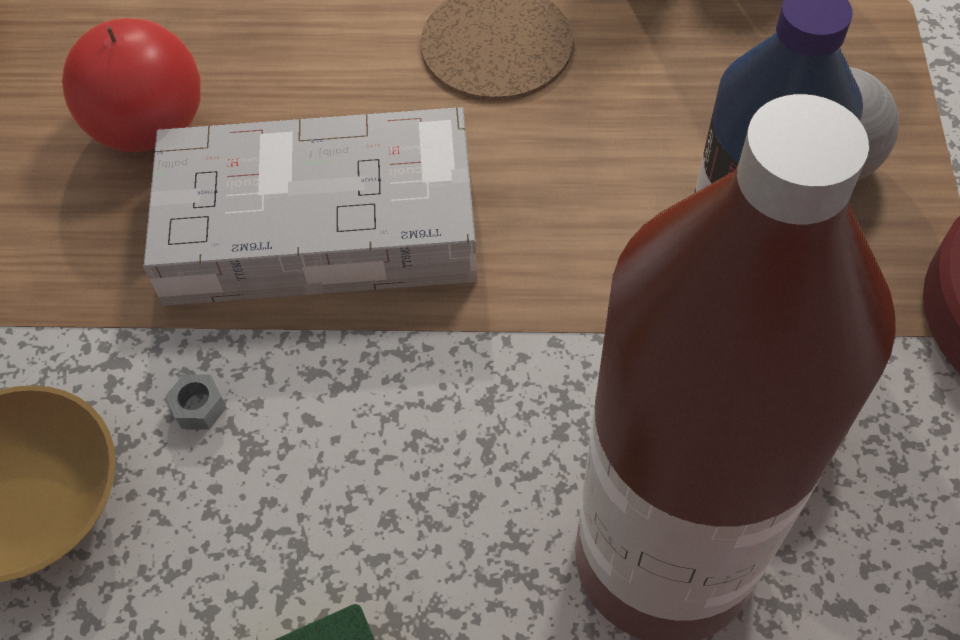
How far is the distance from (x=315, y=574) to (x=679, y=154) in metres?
0.328

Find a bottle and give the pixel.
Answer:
(730, 375)

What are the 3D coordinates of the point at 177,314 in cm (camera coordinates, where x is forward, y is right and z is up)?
(62.6, -17.0, 0.3)

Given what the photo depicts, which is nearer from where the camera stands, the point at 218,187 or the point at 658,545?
the point at 658,545

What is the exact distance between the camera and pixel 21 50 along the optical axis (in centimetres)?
73.5

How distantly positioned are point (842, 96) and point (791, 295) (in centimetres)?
23.8

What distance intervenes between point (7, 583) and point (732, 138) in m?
0.413

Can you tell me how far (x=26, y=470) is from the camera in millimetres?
575

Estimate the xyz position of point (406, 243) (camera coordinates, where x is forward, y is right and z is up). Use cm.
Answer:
(59.7, -3.9, 4.1)

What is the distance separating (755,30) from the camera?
727 millimetres

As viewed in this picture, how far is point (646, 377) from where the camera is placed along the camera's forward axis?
1.099 feet

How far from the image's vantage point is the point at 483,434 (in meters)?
0.584

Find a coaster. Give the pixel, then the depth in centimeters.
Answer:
[496, 47], 72.0 centimeters

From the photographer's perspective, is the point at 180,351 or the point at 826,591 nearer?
the point at 826,591

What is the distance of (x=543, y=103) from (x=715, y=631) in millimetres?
340

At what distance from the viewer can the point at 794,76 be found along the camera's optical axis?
49.6 centimetres

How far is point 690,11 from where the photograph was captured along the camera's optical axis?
738 millimetres

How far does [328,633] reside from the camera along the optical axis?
1.631 feet

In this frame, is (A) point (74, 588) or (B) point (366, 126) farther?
(B) point (366, 126)
